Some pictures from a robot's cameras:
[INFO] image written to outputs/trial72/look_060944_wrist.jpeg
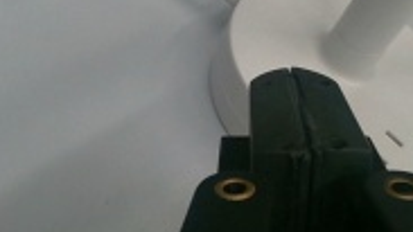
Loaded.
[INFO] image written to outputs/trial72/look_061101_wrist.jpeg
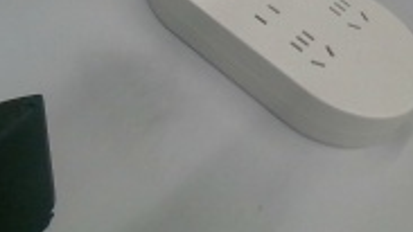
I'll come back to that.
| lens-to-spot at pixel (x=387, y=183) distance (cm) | 25.6 |
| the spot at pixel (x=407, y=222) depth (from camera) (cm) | 24.5 |
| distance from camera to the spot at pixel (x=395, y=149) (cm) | 26.9 |
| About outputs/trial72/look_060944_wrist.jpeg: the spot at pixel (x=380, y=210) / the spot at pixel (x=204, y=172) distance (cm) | 12.5 |
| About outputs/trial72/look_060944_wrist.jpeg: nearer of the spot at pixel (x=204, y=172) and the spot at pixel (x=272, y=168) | spot at pixel (x=272, y=168) |
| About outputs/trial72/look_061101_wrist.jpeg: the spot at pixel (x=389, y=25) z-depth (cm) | 28.2 |
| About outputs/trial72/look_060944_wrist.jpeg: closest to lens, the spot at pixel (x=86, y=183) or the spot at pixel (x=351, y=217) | spot at pixel (x=351, y=217) |
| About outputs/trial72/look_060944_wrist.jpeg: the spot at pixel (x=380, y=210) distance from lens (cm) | 6.8 |
